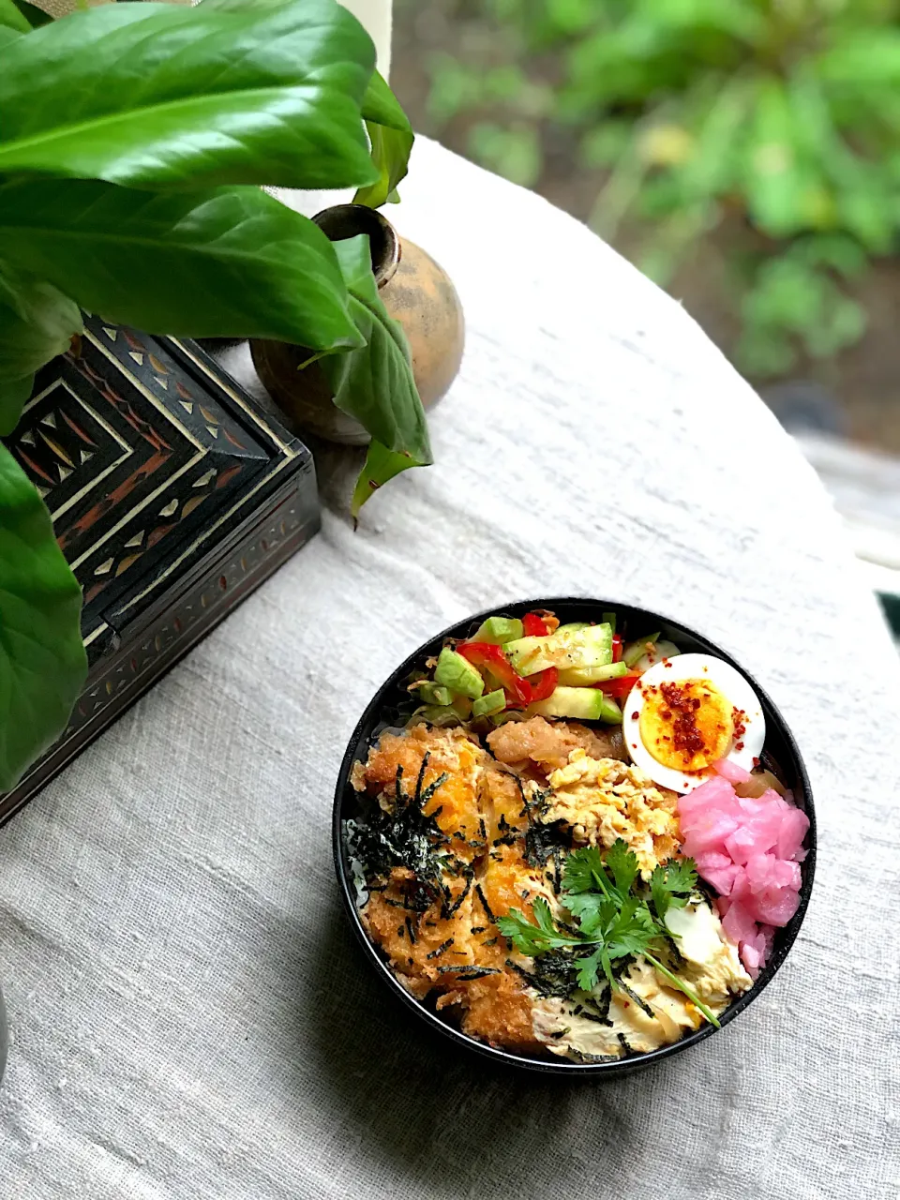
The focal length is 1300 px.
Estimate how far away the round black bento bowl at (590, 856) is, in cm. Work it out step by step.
Edge pixels: (332, 835), (815, 835)
Physical size ≈ 15.7 cm
Apparent size = 815 − 332 = 483 px
Depth = focal length × physical size ÷ apparent size = 1300 × 15.7 ÷ 483 = 42.3 cm
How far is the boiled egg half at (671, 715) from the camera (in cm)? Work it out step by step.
Edge pixels: (622, 725), (765, 725)
Physical size ≈ 4.8 cm
Apparent size = 765 − 622 = 143 px
Depth = focal length × physical size ÷ apparent size = 1300 × 4.8 ÷ 143 = 43.6 cm
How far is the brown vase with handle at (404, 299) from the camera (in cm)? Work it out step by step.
Edge pixels: (409, 240), (311, 434)
Physical size ≈ 7.5 cm
Apparent size = √((409 − 311)² + (434 − 240)²) = 217 px
Depth = focal length × physical size ÷ apparent size = 1300 × 7.5 ÷ 217 = 44.9 cm
